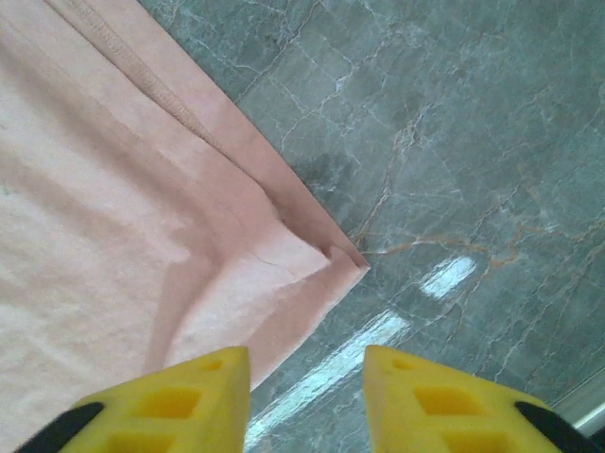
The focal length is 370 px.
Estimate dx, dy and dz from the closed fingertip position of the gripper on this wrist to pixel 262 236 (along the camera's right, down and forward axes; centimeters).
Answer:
(-2.3, -2.9, 9.5)

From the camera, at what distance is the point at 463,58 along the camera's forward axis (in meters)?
0.18

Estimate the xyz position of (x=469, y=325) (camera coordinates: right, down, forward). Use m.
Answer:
(0.085, 0.053, 0.191)

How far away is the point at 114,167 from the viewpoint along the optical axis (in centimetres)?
18.8

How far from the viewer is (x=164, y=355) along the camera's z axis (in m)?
0.20

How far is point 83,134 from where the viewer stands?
18.6cm

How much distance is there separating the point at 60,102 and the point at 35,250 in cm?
7.9

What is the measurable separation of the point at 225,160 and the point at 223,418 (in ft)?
0.45

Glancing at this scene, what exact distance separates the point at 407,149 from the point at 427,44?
5.0 cm

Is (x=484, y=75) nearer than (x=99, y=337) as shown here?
Yes

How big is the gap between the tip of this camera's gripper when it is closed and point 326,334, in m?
0.10

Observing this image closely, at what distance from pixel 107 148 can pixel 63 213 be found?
0.04 m

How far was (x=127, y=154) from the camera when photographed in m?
0.19

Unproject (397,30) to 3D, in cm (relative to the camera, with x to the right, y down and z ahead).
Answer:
(4.4, -9.2, 17.5)

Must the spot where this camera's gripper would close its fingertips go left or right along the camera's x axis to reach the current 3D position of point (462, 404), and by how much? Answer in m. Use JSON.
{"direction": "right", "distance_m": 0.029}

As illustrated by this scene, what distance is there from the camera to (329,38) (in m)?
0.18

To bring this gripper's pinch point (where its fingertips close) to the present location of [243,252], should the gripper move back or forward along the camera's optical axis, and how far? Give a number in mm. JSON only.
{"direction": "forward", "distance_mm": 96}

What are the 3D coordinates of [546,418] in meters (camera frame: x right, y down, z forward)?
(0.039, 0.031, 0.059)

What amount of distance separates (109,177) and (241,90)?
0.267 ft

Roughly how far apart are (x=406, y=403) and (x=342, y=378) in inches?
5.66

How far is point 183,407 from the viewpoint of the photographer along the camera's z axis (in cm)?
7.1

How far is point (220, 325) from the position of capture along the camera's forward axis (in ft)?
0.64

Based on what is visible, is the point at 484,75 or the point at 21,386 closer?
the point at 484,75

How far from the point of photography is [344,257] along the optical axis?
0.620 feet
